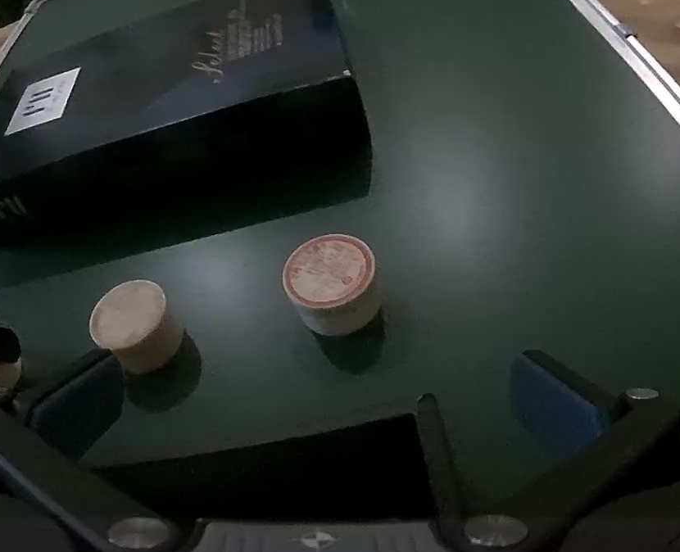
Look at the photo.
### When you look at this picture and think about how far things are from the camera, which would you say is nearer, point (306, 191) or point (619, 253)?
point (619, 253)

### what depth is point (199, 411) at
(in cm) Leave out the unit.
25.7

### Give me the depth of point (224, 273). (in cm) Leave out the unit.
30.2

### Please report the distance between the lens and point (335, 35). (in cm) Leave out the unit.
33.1

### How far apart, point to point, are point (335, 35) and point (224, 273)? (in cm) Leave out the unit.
15.0

